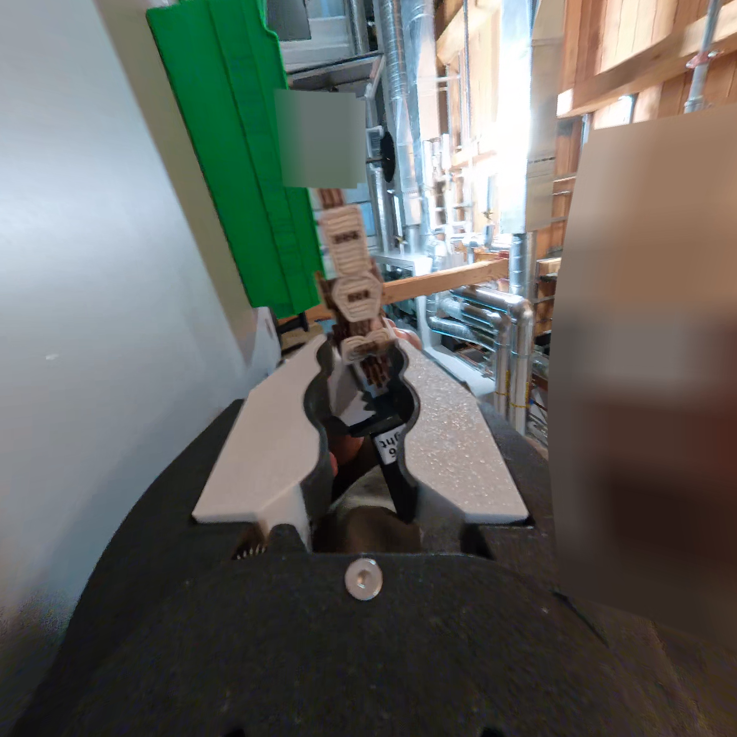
**The spot at (450, 321) — depth? No need to be exact.**
409 cm

**Can you tell how far the spot at (729, 10) is from the camera? No need to be exact.**
149 cm

**Measure the straight-line distance from the spot at (655, 21) to the spot at (450, 321). No need to be exact.**
276 cm

**Quick one: depth of the spot at (343, 359)? No need to be exact.**
14 cm

